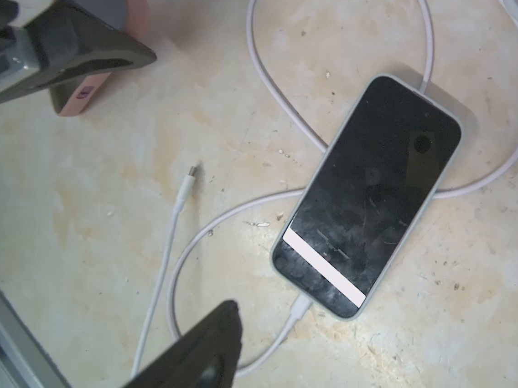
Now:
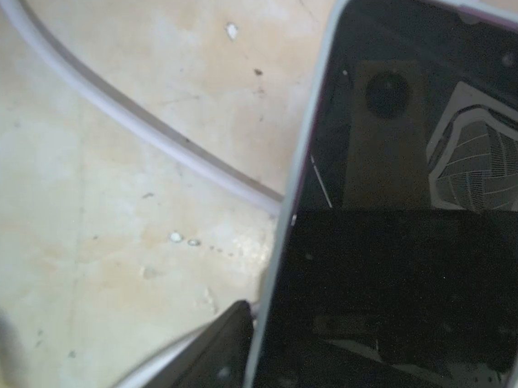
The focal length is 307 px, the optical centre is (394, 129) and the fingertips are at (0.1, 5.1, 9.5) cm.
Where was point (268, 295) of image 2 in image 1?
[310, 183]
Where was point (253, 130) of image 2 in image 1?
[324, 115]
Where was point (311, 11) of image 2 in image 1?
[360, 75]
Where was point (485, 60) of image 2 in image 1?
[418, 112]
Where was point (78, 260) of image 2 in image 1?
[238, 150]
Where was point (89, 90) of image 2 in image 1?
[267, 82]
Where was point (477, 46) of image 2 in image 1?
[416, 106]
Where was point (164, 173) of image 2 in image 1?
[284, 123]
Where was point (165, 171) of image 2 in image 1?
[285, 123]
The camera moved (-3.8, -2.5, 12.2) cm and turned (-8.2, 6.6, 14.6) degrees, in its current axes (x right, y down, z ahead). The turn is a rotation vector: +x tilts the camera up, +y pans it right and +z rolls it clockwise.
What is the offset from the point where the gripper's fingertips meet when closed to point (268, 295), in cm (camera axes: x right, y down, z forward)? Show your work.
In image 1: (310, 183)
Lens distortion: small
Without the rotation = (310, 183) rotated by (8.2, -6.6, -14.6) degrees = (284, 164)
Shift in y = 164 − 295 = -131 px
Pixels from centre = 164 − 129 = 35 px
Depth = (focal length × move down − pixels from centre × move ahead) / shift = (307 × (-2.5) − 35 × 12.2) / (-131) = (-767.5 − 427) / (-131) = -1194.5 / (-131) = 9.1 cm
Right of the camera ≈ -3.8 cm
Down from the camera ≈ 4.6 cm
From the fingertips = (right, down, depth) − fingertips = (-3.8, 4.6, 9.1) − (0.1, 5.1, 9.5) = (-3.9, -0.5, -0.4) cm
Would closing now pinch that exact spot? maybe
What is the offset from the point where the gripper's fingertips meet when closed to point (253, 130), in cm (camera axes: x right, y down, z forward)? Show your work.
In image 1: (324, 115)
Lens distortion: small
Without the rotation = (324, 115) rotated by (8.2, -6.6, -14.6) degrees = (278, 93)
Shift in y = 93 − 130 = -37 px
Pixels from centre = 93 − 129 = -36 px
Depth = (focal length × move down − pixels from centre × move ahead) / shift = (307 × (-2.5) − (-36) × 12.2) / (-37) = (-767.5 − (-439.2)) / (-37) = -328.3 / (-37) = 8.9 cm
Right of the camera = (x − centre x) × depth / focal length = (253 − 394) × 8.9 / 307 = -4.1 cm
Down from the camera = (y − centre y) × depth / focal length = (130 − 129) × 8.9 / 307 = 0.0 cm
From the fingertips = (right, down, depth) − fingertips = (-4.1, 0.0, 8.9) − (0.1, 5.1, 9.5) = (-4.2, -5.1, -0.6) cm
Would closing now pinch that exact spot? no
